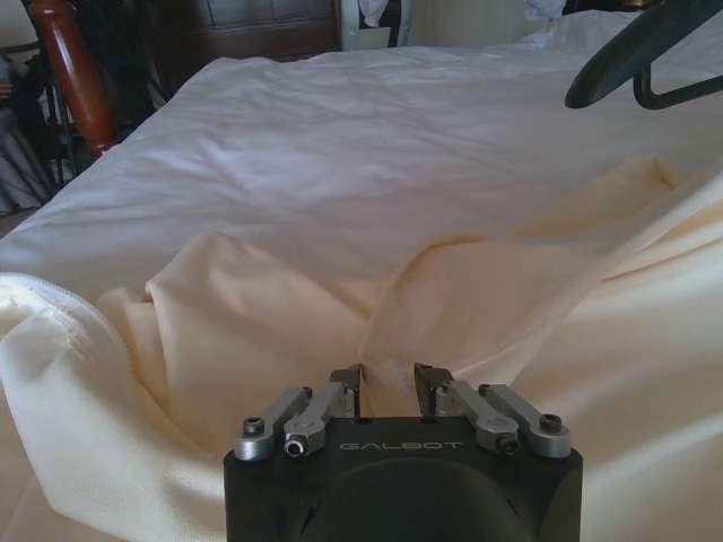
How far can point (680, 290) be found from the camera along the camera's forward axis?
26.2cm

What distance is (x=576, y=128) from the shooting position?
0.601 m

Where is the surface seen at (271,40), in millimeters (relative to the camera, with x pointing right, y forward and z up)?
(-567, 2727, 1456)

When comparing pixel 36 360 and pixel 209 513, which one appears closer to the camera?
pixel 209 513

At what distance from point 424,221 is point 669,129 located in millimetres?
397

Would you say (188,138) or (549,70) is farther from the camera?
(549,70)

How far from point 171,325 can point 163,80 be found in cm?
302.2

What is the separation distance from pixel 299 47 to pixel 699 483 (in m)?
3.043

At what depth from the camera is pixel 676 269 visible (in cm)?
26.2

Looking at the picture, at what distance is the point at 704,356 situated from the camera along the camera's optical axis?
246 mm

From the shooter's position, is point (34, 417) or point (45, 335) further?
point (45, 335)

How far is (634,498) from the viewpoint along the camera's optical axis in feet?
0.648

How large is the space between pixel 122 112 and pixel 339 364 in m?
2.149

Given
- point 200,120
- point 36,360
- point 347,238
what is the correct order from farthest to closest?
1. point 200,120
2. point 347,238
3. point 36,360

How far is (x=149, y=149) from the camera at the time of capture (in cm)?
60.5

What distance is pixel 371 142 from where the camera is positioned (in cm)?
56.8

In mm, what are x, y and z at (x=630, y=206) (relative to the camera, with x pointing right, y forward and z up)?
(226, 374, 59)

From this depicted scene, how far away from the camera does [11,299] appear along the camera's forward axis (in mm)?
272

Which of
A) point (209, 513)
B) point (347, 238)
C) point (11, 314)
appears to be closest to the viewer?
point (209, 513)

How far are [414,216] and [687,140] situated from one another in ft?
1.232

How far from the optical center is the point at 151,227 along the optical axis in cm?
42.4

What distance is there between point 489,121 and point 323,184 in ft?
0.980

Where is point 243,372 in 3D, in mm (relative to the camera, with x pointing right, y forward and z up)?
(-58, 216, -47)
